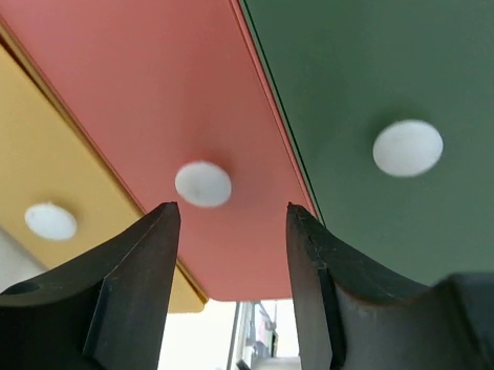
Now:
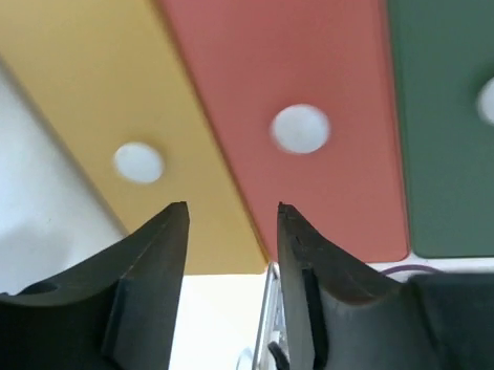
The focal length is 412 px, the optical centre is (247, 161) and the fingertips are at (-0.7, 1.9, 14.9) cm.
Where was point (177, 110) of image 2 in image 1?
[79, 173]
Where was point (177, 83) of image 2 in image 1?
[72, 148]
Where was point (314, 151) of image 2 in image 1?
[220, 205]
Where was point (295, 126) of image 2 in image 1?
[196, 183]
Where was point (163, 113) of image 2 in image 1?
[65, 176]
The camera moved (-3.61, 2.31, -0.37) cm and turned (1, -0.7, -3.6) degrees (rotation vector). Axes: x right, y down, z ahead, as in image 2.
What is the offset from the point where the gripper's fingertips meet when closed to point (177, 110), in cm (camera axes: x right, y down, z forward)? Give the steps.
In image 1: (79, 173)
Lens distortion: small
Without the rotation = (79, 173) rotated by (-1, 0.7, 3.6) degrees = (84, 170)
Parallax in x = 84 - 177 = -93 px
Pixels from centre = 84 - 247 = -163 px
Depth = (focal length * move right - pixels from centre * move ahead) / parallax = (412 * (-3.61) - (-163) * (-0.37)) / (-93) = (-1487.32 - 60.31) / (-93) = -1547.63 / (-93) = 16.6 cm
Right of the camera = (x - centre x) * depth / focal length = (177 - 247) * 16.6 / 412 = -2.8 cm
Down from the camera = (y - centre y) * depth / focal length = (110 - 161) * 16.6 / 412 = -2.1 cm
Offset = (right, down, depth) - fingertips = (-2.8, -2.1, 16.6) - (-0.7, 1.9, 14.9) = (-2.1, -4.0, 1.7) cm
Between the fingers? no
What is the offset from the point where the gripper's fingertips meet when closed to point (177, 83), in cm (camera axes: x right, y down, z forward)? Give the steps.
In image 1: (72, 148)
Lens distortion: small
Without the rotation = (72, 148) rotated by (-1, 0.7, 3.6) degrees = (79, 144)
Parallax in x = 79 - 177 = -98 px
Pixels from centre = 79 - 247 = -168 px
Depth = (focal length * move right - pixels from centre * move ahead) / parallax = (412 * (-3.61) - (-168) * (-0.37)) / (-98) = (-1487.32 - 62.16) / (-98) = -1549.48 / (-98) = 15.8 cm
Right of the camera = (x - centre x) * depth / focal length = (177 - 247) * 15.8 / 412 = -2.7 cm
Down from the camera = (y - centre y) * depth / focal length = (83 - 161) * 15.8 / 412 = -3.0 cm
Offset = (right, down, depth) - fingertips = (-2.7, -3.0, 15.8) - (-0.7, 1.9, 14.9) = (-2.0, -4.9, 0.9) cm
Between the fingers? no
